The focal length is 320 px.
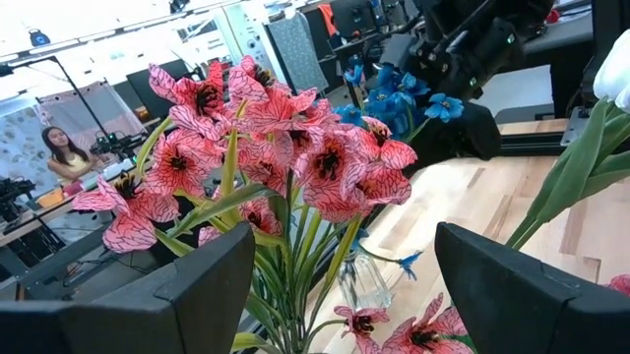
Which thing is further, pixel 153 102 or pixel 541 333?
pixel 153 102

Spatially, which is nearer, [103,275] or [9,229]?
[9,229]

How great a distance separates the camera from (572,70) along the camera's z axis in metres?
0.799

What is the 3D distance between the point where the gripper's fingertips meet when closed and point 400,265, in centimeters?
44.1

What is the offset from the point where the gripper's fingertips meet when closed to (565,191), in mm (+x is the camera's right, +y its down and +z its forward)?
(158, -11, 104)

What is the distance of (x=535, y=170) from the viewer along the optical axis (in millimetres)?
606

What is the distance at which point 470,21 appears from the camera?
321 millimetres

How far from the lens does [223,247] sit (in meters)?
0.085

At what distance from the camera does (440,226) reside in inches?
4.14

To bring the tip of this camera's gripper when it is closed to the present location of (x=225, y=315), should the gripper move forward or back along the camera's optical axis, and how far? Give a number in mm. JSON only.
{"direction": "back", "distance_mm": 28}

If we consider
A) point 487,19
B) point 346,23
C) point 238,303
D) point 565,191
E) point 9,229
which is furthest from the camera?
point 346,23

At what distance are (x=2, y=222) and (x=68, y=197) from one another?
48.8cm

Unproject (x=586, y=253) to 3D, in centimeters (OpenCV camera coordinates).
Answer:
(35.2, 9.6, 41.4)

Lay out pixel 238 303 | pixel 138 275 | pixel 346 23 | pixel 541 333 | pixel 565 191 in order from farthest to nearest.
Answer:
1. pixel 346 23
2. pixel 138 275
3. pixel 565 191
4. pixel 238 303
5. pixel 541 333

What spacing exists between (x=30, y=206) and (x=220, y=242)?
9.905 ft

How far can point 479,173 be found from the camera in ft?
2.182

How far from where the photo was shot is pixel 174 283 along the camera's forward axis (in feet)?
0.211

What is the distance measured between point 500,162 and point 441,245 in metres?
0.672

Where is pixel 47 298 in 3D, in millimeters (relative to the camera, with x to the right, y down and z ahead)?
(-1947, 854, 2273)

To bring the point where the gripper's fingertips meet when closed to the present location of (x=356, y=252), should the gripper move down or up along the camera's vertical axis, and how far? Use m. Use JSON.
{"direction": "down", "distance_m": 0.079}

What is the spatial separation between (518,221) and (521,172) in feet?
0.506

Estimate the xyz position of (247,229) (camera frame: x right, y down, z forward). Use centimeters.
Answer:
(-2.2, 1.5, 9.9)

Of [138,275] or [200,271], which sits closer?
[200,271]

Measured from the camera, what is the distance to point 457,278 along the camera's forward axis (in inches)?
3.64

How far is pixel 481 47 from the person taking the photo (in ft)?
1.100

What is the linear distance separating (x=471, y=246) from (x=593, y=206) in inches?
21.44

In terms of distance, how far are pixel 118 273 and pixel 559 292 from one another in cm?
326.2
